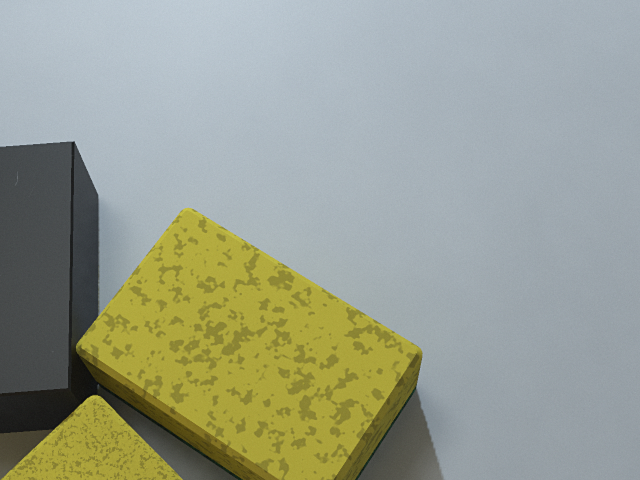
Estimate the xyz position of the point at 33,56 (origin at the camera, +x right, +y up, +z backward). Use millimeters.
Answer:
(-115, 73, -459)

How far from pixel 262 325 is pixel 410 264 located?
2.92 inches

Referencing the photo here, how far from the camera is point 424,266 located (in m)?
0.419

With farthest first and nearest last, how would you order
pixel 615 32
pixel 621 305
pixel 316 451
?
pixel 615 32, pixel 621 305, pixel 316 451

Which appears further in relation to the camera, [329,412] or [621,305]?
[621,305]

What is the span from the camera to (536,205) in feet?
1.406

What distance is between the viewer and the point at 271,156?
43.9 centimetres

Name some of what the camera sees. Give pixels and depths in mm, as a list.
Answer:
- sponge [249, 359]: 365 mm

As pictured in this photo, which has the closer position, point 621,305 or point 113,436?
point 113,436

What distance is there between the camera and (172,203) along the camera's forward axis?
432 millimetres

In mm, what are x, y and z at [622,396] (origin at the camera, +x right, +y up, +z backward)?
(105, -54, -398)

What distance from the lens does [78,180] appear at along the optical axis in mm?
396

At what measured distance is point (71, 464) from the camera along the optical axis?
353mm

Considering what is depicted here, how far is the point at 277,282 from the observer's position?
1.233 feet

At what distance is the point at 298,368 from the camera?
0.364 meters

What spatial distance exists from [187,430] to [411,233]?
11.6cm

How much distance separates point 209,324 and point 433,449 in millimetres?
89

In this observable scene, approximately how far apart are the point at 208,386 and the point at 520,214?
0.139 metres
